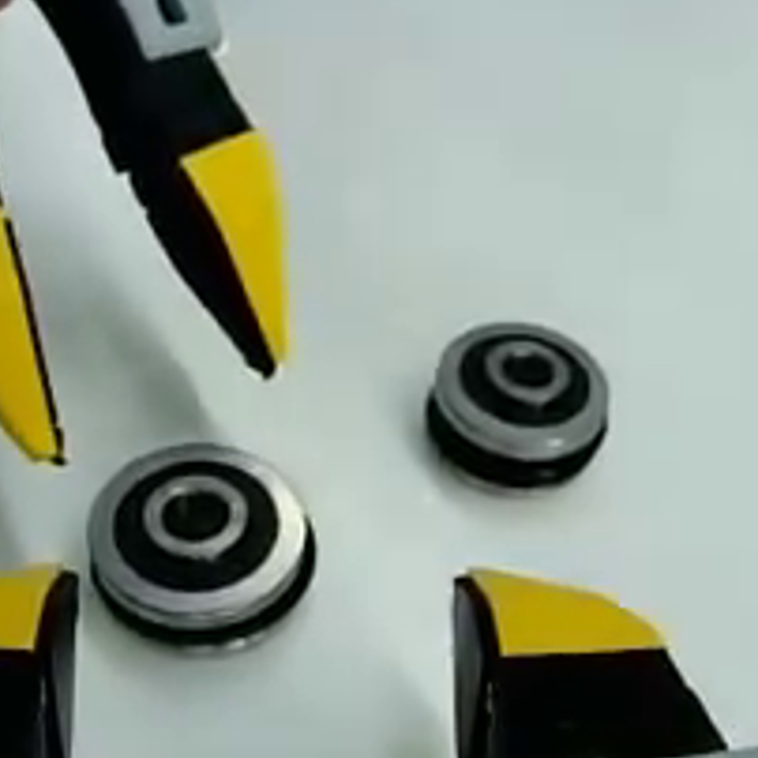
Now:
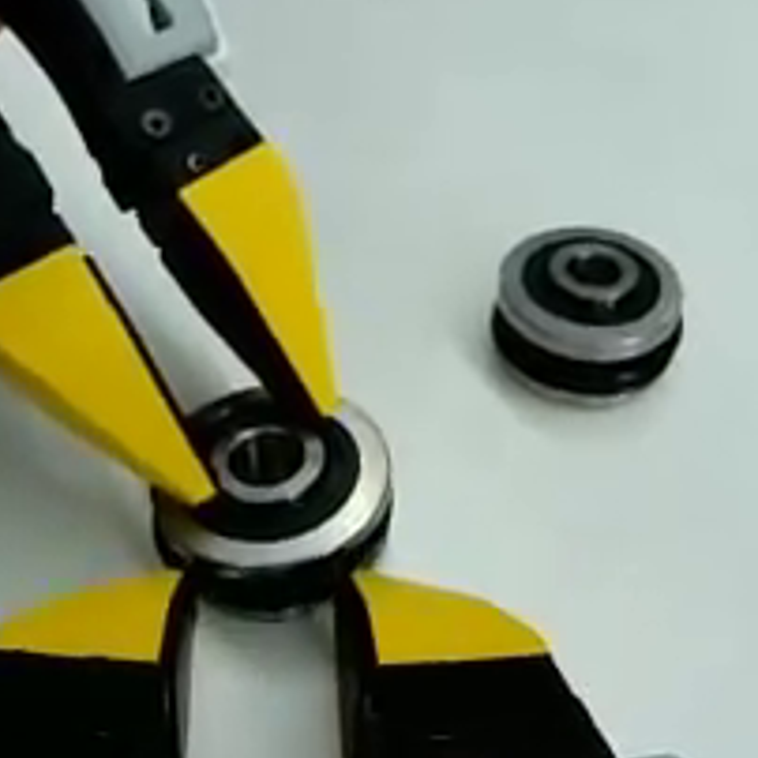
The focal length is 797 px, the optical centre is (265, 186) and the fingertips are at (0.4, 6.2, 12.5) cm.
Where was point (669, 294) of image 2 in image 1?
[598, 398]
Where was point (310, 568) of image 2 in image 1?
[224, 626]
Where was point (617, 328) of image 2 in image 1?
[542, 429]
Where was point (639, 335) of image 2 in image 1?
[563, 437]
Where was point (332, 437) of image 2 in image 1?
[256, 502]
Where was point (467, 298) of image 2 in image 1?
[407, 373]
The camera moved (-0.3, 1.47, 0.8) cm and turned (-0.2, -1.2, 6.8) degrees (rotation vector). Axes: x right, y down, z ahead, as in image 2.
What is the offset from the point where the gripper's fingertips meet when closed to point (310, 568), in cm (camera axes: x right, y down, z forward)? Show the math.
Same point in image 1: (224, 626)
Lens distortion: too large to triangulate
Depth by eye ≈ 11.6 cm
Right of the camera ≈ 0.7 cm
Down from the camera ≈ 6.0 cm
From the fingertips = (right, down, depth) - fingertips = (0.7, 6.0, 11.6) - (0.4, 6.2, 12.5) = (0.3, -0.2, -0.9) cm
If I closed now, would that point be between the fingertips? yes
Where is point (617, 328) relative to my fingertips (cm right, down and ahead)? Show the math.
Same point in image 1: (542, 429)
Lens distortion: too large to triangulate
Depth by eye ≈ 14.7 cm
Right of the camera ≈ 7.1 cm
Down from the camera ≈ 2.8 cm
From the fingertips = (right, down, depth) - fingertips = (7.1, 2.8, 14.7) - (0.4, 6.2, 12.5) = (6.7, -3.4, 2.2) cm
If I closed now, would that point be between the fingertips? no
